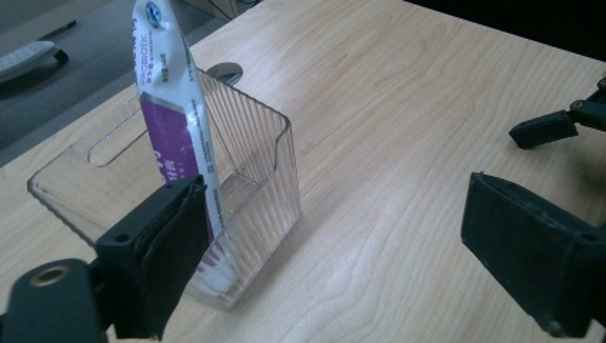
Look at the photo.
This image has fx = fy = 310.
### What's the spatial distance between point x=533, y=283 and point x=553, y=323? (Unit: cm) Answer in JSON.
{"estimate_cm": 0.8}

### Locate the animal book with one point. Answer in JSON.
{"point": null}

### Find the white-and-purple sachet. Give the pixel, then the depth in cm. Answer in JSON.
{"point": [172, 107], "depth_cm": 18.0}

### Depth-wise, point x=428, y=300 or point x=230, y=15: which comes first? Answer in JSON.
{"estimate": "point x=428, y=300"}

